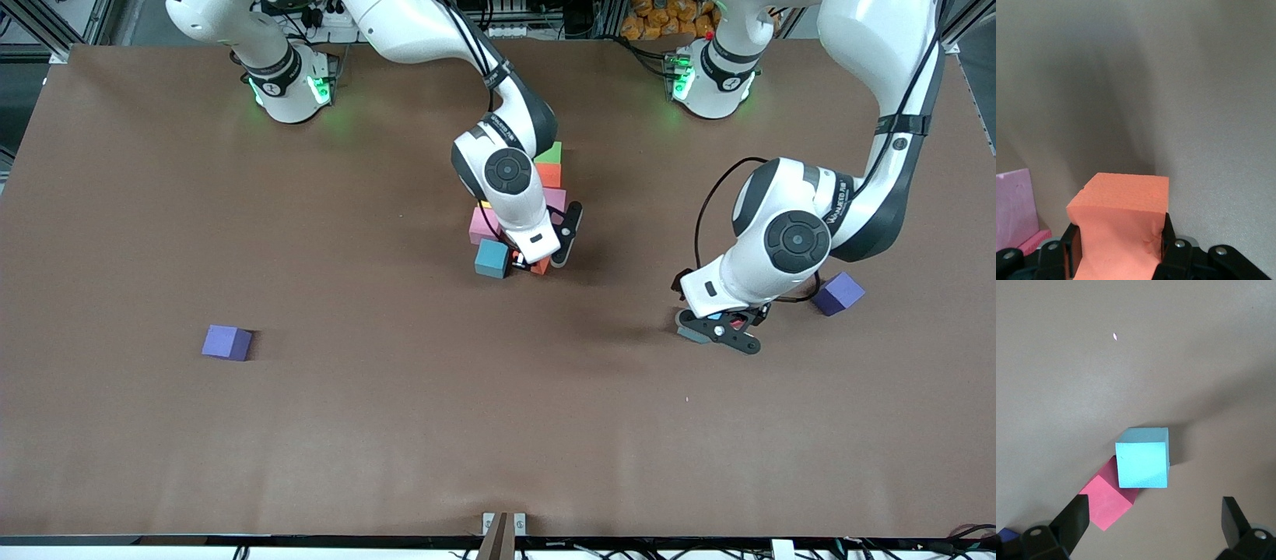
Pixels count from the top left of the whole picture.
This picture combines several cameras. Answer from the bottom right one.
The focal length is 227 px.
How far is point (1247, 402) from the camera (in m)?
0.303
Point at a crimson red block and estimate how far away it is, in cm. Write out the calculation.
Position in the image: (1107, 501)
Endpoints: (1092, 477), (1125, 512)
Size in the image = √((1125 − 1092)² + (512 − 477)²) = 48 px
True size ≈ 6.1 cm
Distance = focal length × true size ÷ size in the image = 227 × 6.1 ÷ 48 = 28.8 cm
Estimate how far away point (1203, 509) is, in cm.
34.9
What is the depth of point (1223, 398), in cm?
30.4
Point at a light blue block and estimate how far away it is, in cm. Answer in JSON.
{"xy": [1143, 465], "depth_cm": 26.8}
